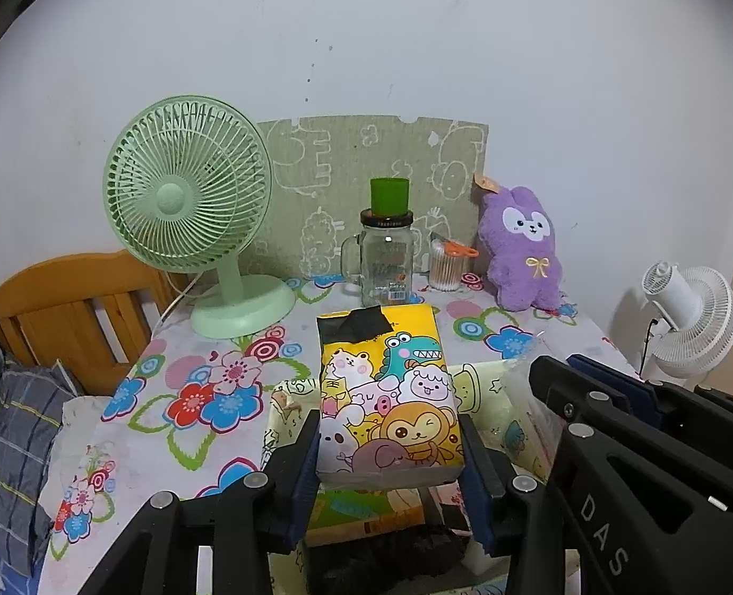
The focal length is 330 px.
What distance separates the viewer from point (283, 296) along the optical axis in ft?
1.634

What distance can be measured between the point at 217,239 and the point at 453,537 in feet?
1.169

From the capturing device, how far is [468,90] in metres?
0.454

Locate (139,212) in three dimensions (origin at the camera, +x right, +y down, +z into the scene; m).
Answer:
(-0.256, -0.103, 0.296)

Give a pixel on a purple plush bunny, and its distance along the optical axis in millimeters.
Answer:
[525,251], 462 millimeters

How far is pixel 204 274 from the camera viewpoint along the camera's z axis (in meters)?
0.583

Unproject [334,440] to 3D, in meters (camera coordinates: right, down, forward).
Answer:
(-0.011, 0.046, 0.097)

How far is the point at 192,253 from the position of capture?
13.45 inches

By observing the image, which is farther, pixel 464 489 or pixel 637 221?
pixel 637 221

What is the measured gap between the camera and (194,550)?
0.185 ft

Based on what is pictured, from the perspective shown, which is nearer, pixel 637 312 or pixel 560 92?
pixel 560 92

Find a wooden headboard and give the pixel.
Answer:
(66, 309)

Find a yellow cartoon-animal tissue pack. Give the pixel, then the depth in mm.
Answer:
[389, 404], 105 mm

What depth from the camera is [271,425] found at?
0.581ft

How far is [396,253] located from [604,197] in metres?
0.502

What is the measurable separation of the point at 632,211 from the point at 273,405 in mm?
805

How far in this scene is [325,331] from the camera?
133 millimetres

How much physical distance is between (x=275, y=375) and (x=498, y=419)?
0.246m

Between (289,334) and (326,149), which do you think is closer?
(289,334)

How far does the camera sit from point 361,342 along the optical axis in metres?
0.127

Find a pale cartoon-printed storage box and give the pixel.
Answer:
(286, 404)
